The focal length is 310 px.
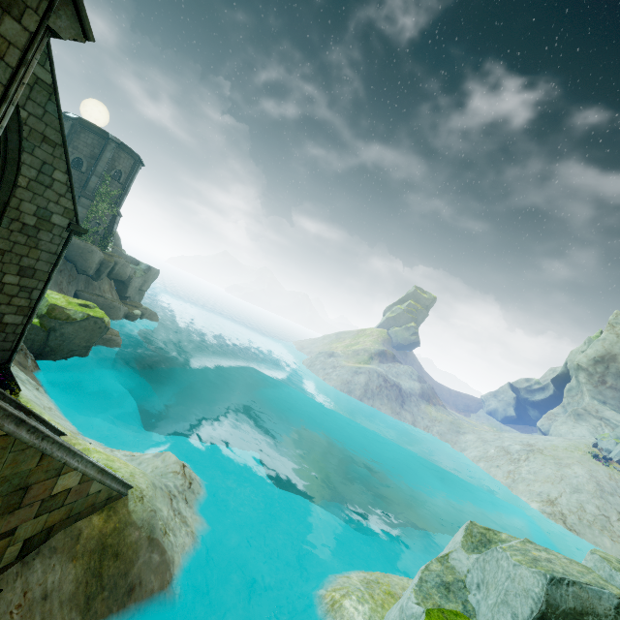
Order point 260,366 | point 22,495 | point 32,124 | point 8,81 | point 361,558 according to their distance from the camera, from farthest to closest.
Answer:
point 260,366
point 361,558
point 32,124
point 22,495
point 8,81

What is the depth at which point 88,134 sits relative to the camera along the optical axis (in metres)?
26.8

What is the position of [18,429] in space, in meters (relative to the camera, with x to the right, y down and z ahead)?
(-4.30, 1.77, 4.58)

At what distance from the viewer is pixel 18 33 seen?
4.50 m

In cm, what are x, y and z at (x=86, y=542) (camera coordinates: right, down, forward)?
(-450, 469, 625)

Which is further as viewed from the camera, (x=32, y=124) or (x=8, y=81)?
(x=32, y=124)

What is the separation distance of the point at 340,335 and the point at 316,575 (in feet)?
217

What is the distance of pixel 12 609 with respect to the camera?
5125 millimetres

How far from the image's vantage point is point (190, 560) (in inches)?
328

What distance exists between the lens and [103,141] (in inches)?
1077

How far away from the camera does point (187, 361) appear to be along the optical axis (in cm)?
4494

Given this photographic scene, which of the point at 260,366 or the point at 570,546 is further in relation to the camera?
the point at 260,366

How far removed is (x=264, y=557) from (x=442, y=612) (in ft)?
20.2

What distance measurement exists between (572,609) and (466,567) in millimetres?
1968

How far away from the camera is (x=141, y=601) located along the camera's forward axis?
6.71 metres

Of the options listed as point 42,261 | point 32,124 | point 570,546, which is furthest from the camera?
point 570,546

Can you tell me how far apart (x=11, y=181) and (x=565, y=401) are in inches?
2440

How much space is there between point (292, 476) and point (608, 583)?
27.7 m

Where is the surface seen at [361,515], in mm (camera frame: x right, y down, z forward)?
(3741, 14858, 22375)

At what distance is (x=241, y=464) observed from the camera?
14.5m

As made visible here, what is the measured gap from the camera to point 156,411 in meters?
25.8

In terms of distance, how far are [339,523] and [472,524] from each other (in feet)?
25.1

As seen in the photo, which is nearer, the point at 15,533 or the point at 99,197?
the point at 15,533
